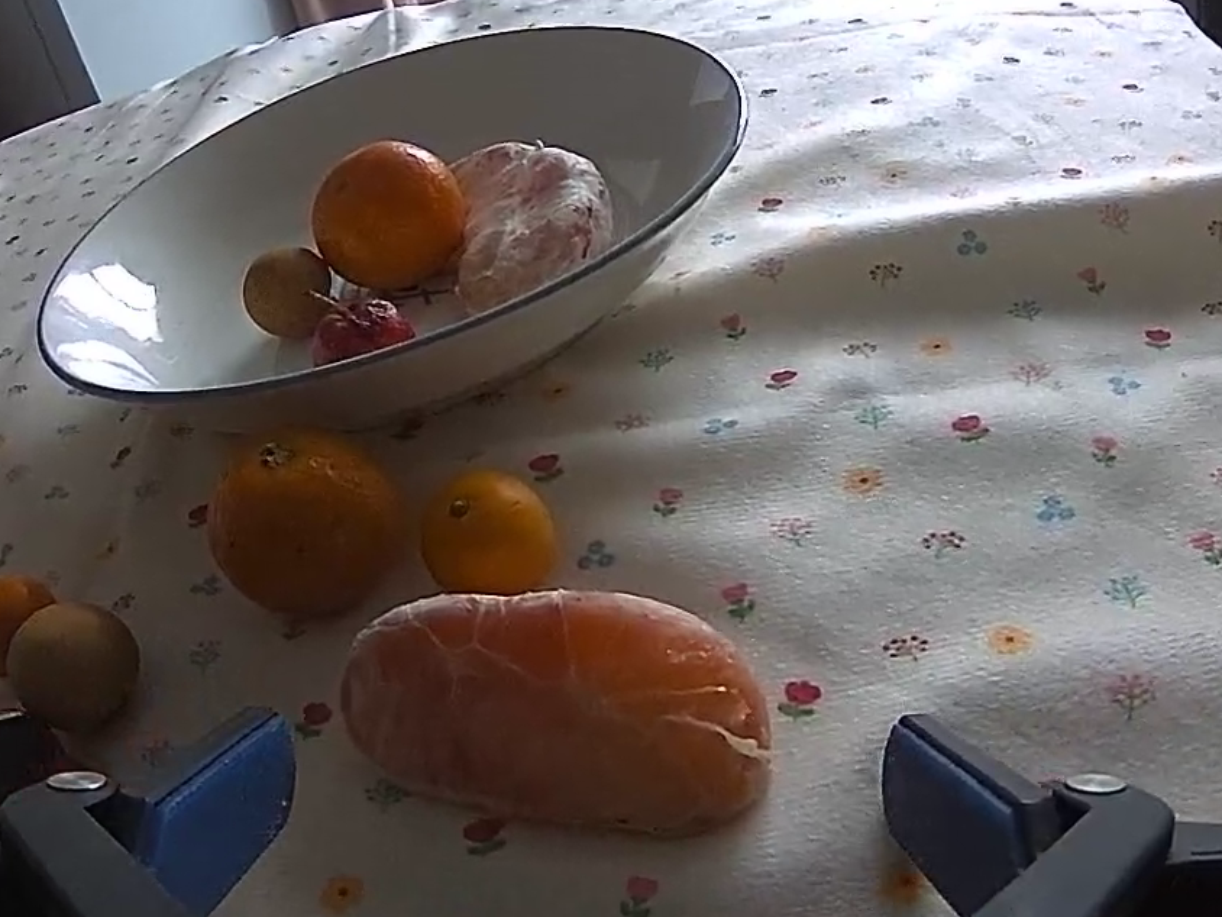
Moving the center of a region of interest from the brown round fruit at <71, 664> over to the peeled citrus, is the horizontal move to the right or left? Right.
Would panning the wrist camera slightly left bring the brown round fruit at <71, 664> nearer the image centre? Yes.
